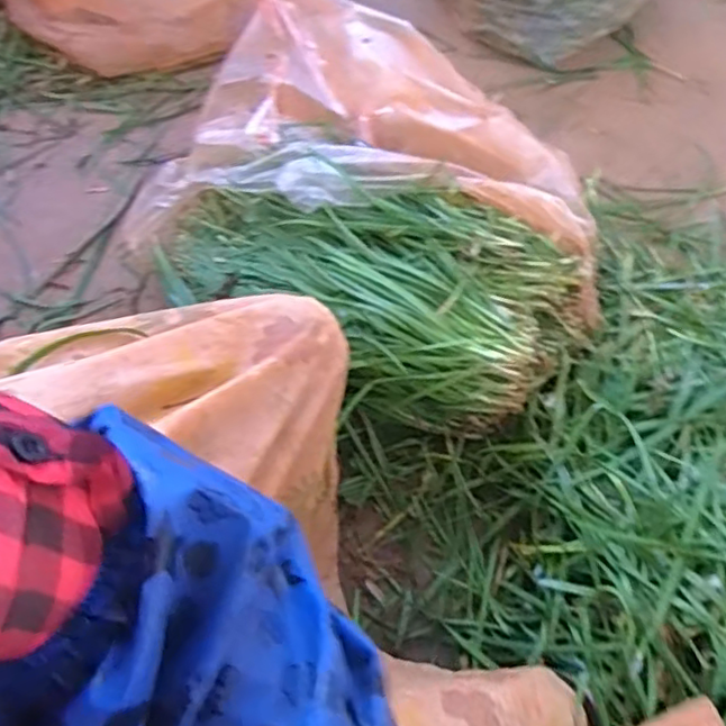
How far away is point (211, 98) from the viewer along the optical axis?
3.492ft

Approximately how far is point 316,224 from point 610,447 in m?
0.487

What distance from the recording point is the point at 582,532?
72.9 centimetres

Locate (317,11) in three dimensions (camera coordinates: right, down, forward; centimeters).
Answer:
(-7.1, -57.9, 107.3)

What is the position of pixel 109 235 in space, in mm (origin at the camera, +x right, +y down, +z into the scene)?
(-375, -196, 1041)

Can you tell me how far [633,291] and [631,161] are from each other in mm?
297

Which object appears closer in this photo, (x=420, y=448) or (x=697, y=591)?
(x=697, y=591)

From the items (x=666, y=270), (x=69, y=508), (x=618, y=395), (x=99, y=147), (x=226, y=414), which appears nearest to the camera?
(x=69, y=508)

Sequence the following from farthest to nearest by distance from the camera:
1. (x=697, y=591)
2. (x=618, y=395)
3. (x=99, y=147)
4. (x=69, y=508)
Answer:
(x=99, y=147), (x=618, y=395), (x=697, y=591), (x=69, y=508)

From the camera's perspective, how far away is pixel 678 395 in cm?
77.5

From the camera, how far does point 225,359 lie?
1.702 ft

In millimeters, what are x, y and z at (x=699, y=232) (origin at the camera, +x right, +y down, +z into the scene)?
(539, -210, 997)

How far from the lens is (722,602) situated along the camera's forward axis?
2.017 feet

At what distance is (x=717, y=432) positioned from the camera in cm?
72.5

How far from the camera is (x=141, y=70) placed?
116.1cm

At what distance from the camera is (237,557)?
0.815 feet

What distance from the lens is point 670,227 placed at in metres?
1.008

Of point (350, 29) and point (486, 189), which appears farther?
point (350, 29)

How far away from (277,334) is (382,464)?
0.395 m

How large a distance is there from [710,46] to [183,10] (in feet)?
3.170

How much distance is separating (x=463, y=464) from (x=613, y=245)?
1.383 feet

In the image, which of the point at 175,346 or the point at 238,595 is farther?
the point at 175,346

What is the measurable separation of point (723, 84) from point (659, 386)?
2.304 feet
